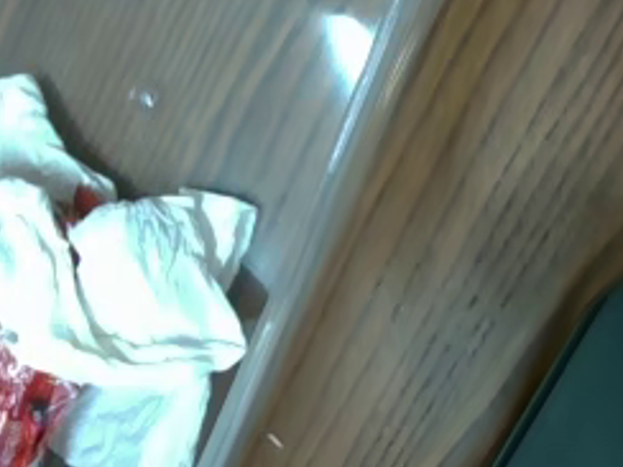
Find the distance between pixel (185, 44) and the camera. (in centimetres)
28.0 centimetres
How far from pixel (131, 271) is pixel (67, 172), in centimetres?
4.6 centimetres
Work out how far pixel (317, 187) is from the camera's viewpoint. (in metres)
0.274 metres
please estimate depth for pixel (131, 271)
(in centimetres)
25.7 centimetres
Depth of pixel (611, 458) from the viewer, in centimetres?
25.5 centimetres
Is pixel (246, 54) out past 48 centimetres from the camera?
no
